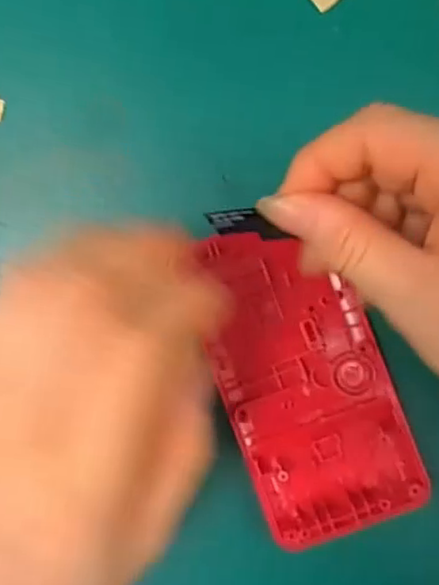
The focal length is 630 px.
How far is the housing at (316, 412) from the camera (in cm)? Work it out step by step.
Endpoints: (244, 233), (357, 531)
Actual size ≈ 12.2 cm
Apparent size = √((357 − 244)² + (531 − 233)²) = 319 px
Depth = focal length × actual size / apparent size = 630 × 12.2 / 319 = 24.1 cm
